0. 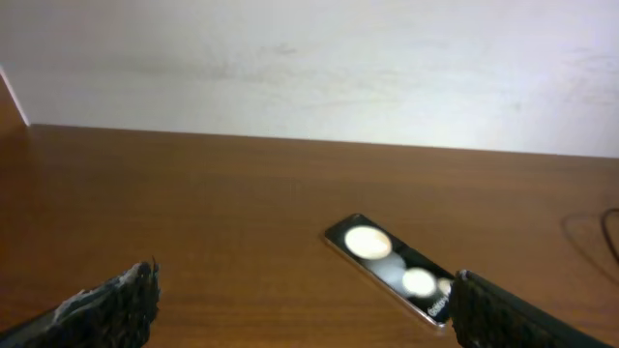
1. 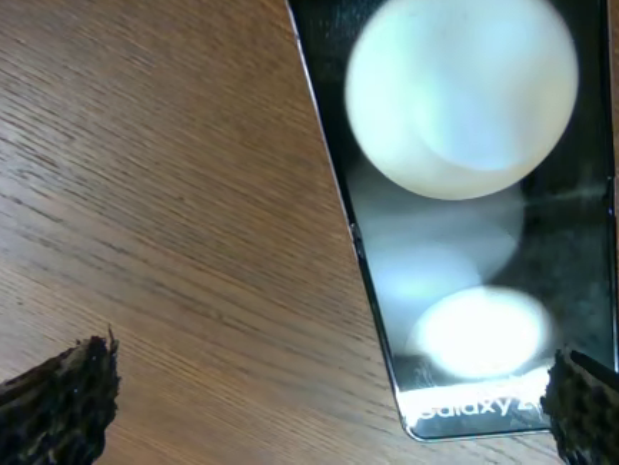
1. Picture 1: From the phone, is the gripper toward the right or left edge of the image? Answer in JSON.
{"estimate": "left"}
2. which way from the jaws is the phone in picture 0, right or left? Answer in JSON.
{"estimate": "right"}
